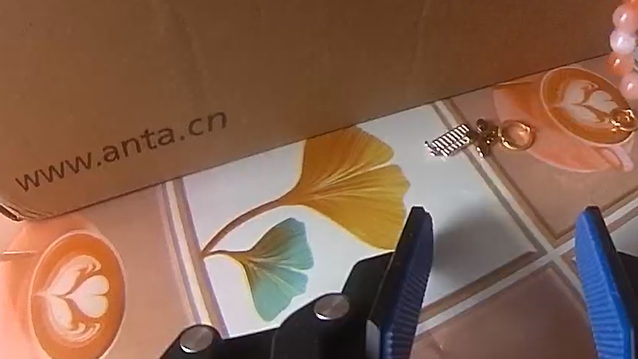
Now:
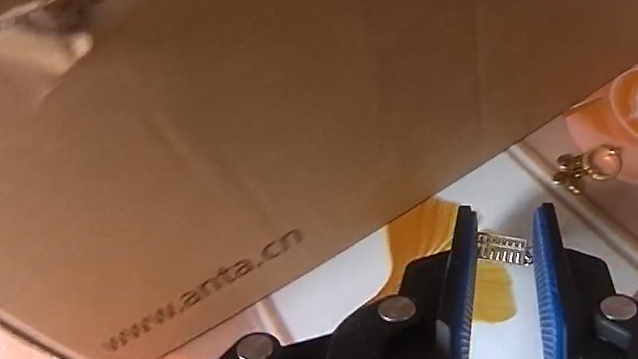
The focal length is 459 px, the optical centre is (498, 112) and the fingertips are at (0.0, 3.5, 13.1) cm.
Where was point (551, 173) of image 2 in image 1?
[465, 130]
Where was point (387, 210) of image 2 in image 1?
[309, 124]
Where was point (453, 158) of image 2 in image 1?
[379, 90]
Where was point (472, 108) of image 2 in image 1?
[408, 46]
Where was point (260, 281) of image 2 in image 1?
[177, 158]
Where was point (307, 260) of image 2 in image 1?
[224, 150]
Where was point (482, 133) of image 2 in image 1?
[411, 73]
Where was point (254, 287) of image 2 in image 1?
[169, 163]
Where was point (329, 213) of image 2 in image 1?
[256, 107]
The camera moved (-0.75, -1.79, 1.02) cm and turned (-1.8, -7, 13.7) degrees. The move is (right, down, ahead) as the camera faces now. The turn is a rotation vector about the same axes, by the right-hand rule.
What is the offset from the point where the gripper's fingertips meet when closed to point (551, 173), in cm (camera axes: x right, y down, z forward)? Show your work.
Same point in image 1: (465, 130)
Lens distortion: small
Corrected for the turn = (465, 130) rotated by (1.8, 7, -13.7) degrees = (524, 116)
Disparity in y = 116 - 173 = -57 px
Pixels from centre = 116 - 112 = 4 px
Depth = (focal length * move down - pixels from centre * move ahead) / disparity = (459 * (-1.79) - 4 * 1.02) / (-57) = (-821.61 - 4.08) / (-57) = -825.69 / (-57) = 14.5 cm
Right of the camera = (x - centre x) * depth / focal length = (551 - 498) * 14.5 / 459 = 1.7 cm
Down from the camera = (y - centre y) * depth / focal length = (173 - 112) * 14.5 / 459 = 1.9 cm
Offset = (right, down, depth) - fingertips = (1.7, 1.9, 14.5) - (0.0, 3.5, 13.1) = (1.7, -1.6, 1.4) cm
If I closed now, would that point be between the fingertips? no
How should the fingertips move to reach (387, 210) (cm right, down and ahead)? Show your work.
Same point in image 1: (309, 124)
Lens distortion: small
Corrected for the turn = (309, 124) rotated by (1.8, 7, -13.7) degrees = (378, 146)
Disparity in y = 146 - 210 = -64 px
Pixels from centre = 146 - 112 = 34 px
Depth = (focal length * move down - pixels from centre * move ahead) / disparity = (459 * (-1.79) - 34 * 1.02) / (-64) = (-821.61 - 34.68) / (-64) = -856.29 / (-64) = 13.4 cm
Right of the camera ~ -3.4 cm
Down from the camera ~ 3.0 cm
Offset = (right, down, depth) - fingertips = (-3.4, 3.0, 13.4) - (0.0, 3.5, 13.1) = (-3.4, -0.5, 0.3) cm
If I closed now, would that point be between the fingertips? maybe
